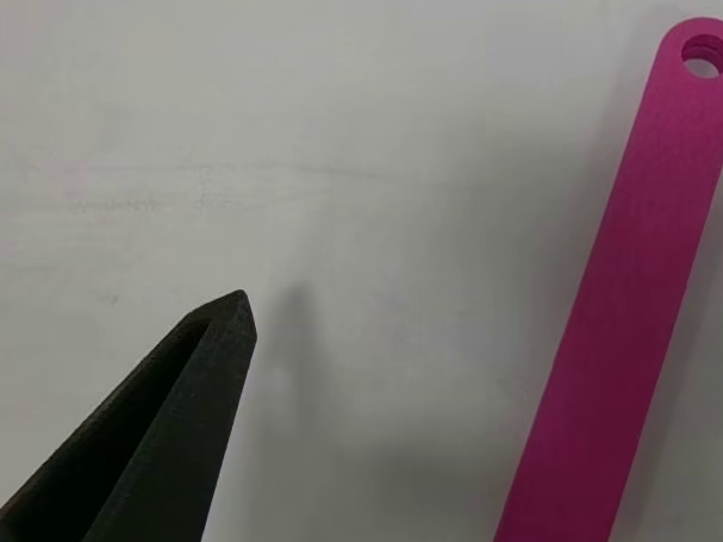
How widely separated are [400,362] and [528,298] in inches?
1.04

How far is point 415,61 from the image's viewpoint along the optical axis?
0.530 feet

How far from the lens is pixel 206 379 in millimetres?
110

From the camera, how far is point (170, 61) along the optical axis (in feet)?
0.565

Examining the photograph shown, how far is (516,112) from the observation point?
0.505 feet

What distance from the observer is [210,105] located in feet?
0.549

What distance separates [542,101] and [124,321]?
0.091m

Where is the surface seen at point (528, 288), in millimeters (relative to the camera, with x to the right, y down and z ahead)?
(31, 3, 143)

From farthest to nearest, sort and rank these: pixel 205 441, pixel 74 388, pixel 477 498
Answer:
pixel 74 388 → pixel 477 498 → pixel 205 441

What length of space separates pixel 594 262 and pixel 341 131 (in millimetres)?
57

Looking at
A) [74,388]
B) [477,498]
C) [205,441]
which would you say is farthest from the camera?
[74,388]

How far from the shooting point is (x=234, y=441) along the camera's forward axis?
14.5cm

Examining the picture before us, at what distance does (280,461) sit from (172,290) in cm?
4.0

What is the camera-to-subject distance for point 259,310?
0.152 metres

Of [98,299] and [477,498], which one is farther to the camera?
[98,299]

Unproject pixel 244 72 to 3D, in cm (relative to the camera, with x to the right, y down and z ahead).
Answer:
(-2.3, -4.0, 16.8)

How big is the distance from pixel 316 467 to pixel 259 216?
0.165ft

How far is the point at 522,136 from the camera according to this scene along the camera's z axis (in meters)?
0.152

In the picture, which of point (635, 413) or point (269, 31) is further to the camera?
point (269, 31)

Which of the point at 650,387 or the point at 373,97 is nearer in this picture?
the point at 650,387

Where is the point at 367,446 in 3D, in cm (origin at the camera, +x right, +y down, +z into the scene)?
(0.1, 3.2, 14.0)

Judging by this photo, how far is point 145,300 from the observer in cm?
15.7

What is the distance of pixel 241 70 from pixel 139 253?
0.139 feet
